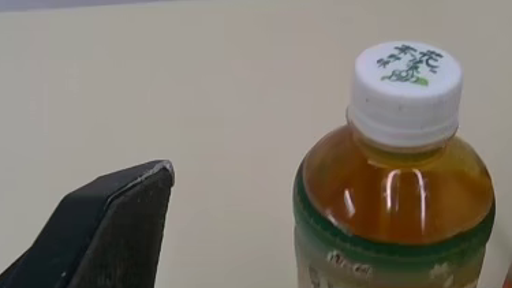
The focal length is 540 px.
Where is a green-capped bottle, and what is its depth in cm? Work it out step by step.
Pixel: (391, 193)
Edges: (295, 236), (489, 236)
Size in pixels = 489 − 295 = 194 px
True size ≈ 5.9 cm
Depth = focal length × true size / size in pixels = 540 × 5.9 / 194 = 16.4 cm
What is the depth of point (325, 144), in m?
0.17
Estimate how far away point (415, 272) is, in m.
0.15
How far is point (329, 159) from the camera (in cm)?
16.5
